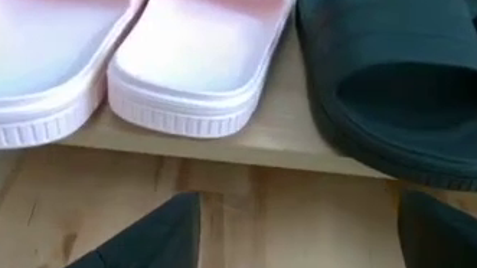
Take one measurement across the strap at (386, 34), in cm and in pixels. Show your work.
True size ≈ 9.3 cm
Edges: (307, 34), (476, 34)
Apparent size = 476 - 307 = 169 px
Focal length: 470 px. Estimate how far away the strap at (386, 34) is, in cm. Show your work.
Distance = focal length · true size / apparent size = 470 · 9.3 / 169 = 25.9 cm
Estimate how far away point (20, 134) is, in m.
0.20
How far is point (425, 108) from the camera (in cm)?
24.7
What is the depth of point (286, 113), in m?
0.27
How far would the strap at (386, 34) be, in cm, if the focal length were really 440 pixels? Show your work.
Distance = focal length · true size / apparent size = 440 · 9.3 / 169 = 24.2 cm
